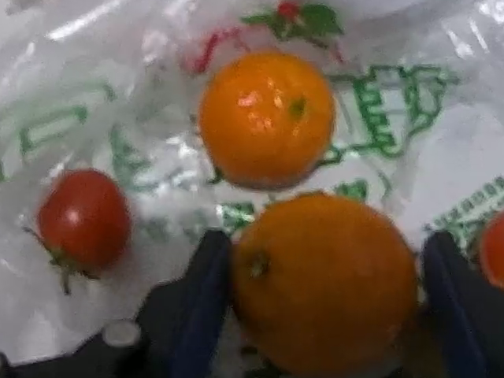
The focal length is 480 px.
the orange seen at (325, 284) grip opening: 4.2 cm
